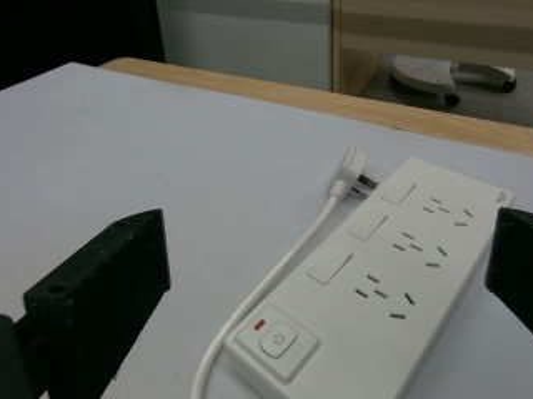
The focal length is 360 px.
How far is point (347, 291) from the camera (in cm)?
20.7
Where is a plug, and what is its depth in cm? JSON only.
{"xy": [355, 177], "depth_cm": 28.3}
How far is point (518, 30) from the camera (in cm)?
113.7
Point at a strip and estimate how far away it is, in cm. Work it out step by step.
Position in the image: (385, 275)
Edge pixels: (329, 238), (432, 341)
Size in the image = √((432 − 329)² + (341 − 238)²) = 146 px
True size ≈ 8.6 cm
Distance from the camera = focal length × true size / size in the image = 360 × 8.6 / 146 = 21.2 cm
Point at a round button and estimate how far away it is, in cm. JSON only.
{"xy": [277, 344], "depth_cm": 18.3}
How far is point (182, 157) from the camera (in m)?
0.369
